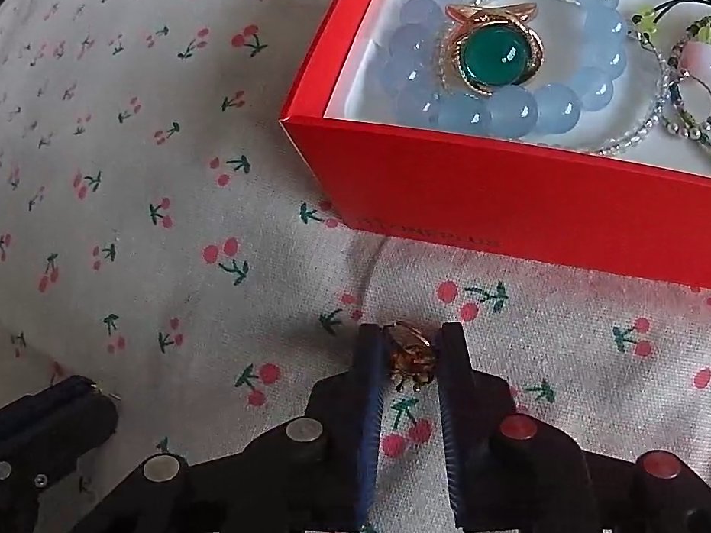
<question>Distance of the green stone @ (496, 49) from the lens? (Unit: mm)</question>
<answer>104 millimetres</answer>
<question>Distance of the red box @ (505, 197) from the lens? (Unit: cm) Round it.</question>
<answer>10 centimetres</answer>
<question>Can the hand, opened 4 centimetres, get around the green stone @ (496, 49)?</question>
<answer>yes</answer>
